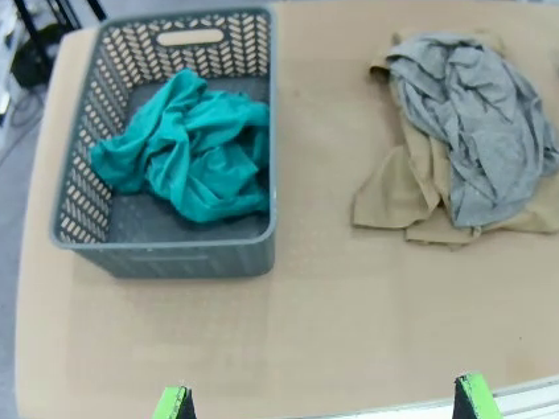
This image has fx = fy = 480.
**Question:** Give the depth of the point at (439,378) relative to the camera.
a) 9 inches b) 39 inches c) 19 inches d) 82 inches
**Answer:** c

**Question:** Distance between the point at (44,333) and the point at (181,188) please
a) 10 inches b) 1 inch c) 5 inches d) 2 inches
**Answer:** a

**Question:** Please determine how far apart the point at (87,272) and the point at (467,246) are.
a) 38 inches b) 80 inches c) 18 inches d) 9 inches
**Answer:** c

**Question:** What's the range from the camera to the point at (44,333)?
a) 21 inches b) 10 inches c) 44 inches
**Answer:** a

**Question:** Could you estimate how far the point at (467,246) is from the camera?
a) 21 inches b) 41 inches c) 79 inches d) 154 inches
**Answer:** a

